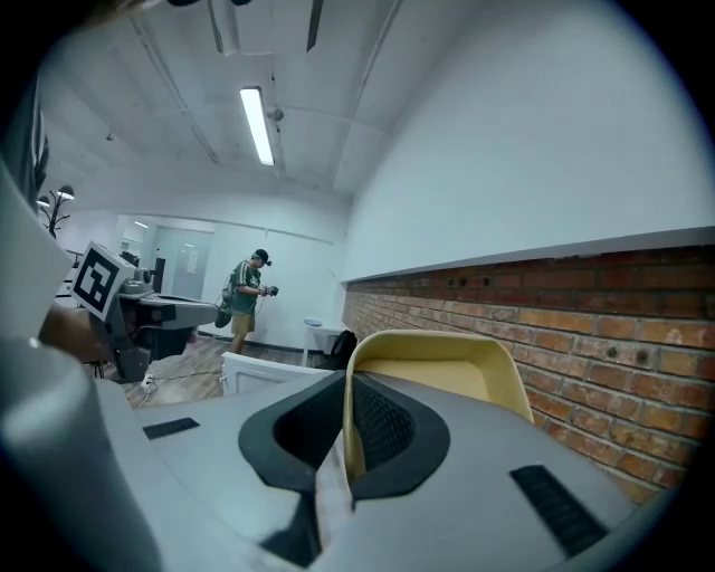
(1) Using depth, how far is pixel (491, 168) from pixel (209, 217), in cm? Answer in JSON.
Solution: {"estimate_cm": 375.9}
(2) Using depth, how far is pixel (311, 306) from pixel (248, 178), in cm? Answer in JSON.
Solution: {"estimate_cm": 268.0}
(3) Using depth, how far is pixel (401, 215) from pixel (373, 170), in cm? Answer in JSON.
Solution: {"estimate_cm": 133.0}
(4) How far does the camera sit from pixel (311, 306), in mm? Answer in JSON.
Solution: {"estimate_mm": 2853}
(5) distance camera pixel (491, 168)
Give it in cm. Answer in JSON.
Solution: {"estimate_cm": 41.7}
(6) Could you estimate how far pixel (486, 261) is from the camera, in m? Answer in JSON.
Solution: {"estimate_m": 0.496}
